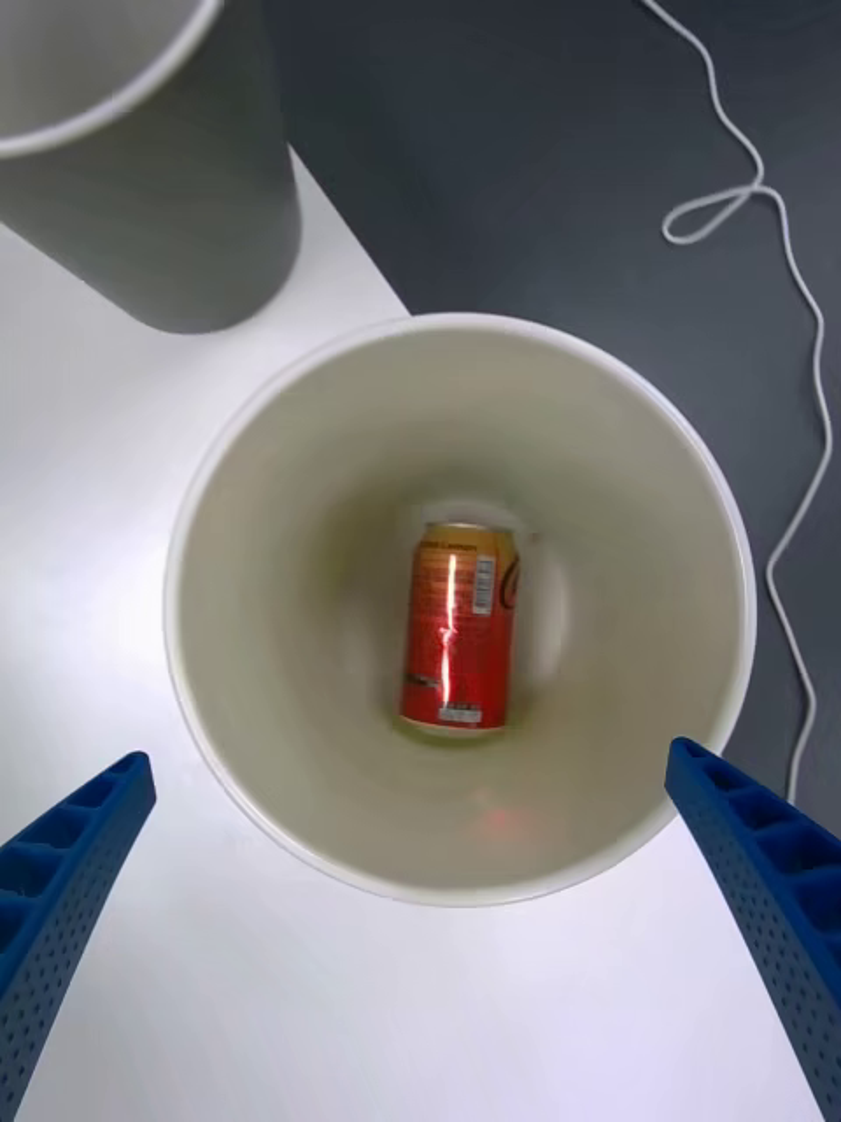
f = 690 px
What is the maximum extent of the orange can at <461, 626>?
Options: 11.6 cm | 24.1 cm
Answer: 11.6 cm
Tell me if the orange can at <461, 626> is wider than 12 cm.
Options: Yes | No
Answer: No
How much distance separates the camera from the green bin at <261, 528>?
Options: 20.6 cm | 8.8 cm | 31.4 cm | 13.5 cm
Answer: 31.4 cm
